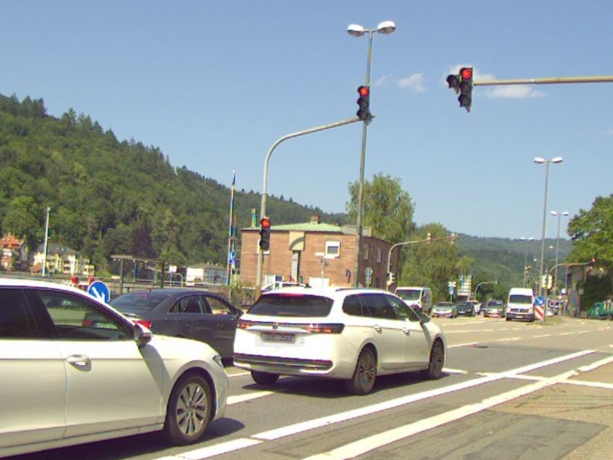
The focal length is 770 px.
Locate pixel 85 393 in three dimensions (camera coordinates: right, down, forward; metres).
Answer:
(-1.72, 1.22, 5.79)

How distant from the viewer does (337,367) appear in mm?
10520

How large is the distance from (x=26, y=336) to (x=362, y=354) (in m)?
6.42

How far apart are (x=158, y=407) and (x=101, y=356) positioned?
2.87 ft

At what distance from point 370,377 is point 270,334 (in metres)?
2.69

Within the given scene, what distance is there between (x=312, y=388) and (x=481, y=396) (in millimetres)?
2250

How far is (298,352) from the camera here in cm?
1023

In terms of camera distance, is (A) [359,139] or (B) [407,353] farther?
(A) [359,139]

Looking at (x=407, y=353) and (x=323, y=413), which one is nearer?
(x=323, y=413)

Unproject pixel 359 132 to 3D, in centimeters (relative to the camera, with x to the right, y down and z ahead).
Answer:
(176, -324, 2753)

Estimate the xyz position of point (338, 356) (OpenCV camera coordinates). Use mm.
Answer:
(412, 1644, 10427)

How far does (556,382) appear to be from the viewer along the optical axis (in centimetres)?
1292

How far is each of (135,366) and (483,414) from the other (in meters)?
4.51

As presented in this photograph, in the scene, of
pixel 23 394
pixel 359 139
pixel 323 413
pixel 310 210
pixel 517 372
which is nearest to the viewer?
pixel 23 394

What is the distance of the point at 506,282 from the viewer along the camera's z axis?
6435 cm

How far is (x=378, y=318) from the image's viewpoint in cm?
1167

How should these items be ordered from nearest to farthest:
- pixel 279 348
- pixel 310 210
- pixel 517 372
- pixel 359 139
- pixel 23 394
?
pixel 23 394, pixel 279 348, pixel 517 372, pixel 359 139, pixel 310 210

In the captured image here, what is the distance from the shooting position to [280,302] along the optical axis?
35.2ft

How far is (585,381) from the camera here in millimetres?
13241

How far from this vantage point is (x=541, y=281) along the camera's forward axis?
5675 cm

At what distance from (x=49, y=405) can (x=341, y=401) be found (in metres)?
4.95

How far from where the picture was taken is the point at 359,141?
27.5m
